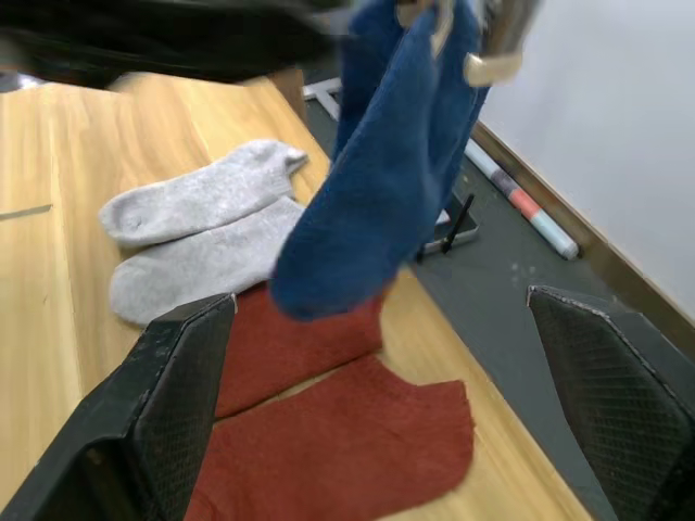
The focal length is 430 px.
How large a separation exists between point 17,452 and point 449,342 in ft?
0.902

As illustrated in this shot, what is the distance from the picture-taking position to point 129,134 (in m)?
0.453

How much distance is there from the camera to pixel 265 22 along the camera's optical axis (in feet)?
0.405

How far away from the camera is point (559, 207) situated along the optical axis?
1164 millimetres

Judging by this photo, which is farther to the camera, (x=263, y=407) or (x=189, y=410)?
(x=263, y=407)

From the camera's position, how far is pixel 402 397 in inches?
10.35

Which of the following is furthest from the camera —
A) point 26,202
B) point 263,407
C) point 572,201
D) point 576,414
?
point 572,201

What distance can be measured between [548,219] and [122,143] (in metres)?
1.074

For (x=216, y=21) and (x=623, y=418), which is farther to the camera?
(x=216, y=21)

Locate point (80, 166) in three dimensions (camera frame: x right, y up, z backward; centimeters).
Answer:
(-26.7, 9.1, -41.8)

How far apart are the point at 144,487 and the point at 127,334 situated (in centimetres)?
26.7

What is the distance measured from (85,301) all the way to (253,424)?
167mm

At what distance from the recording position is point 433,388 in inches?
10.33

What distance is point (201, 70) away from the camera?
0.437 feet

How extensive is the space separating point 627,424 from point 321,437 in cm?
20.7

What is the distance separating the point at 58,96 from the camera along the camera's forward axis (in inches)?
19.48

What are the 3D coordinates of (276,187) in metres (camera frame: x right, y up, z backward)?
(-0.065, 0.064, -0.386)

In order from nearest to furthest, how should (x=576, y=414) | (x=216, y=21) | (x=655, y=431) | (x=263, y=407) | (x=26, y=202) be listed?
1. (x=655, y=431)
2. (x=576, y=414)
3. (x=216, y=21)
4. (x=263, y=407)
5. (x=26, y=202)

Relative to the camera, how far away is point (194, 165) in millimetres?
418

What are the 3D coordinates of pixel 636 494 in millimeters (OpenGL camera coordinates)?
(46, -37, -66)

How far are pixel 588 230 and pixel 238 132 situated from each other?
3.257ft

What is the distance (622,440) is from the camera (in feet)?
0.227

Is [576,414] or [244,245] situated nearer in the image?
[576,414]
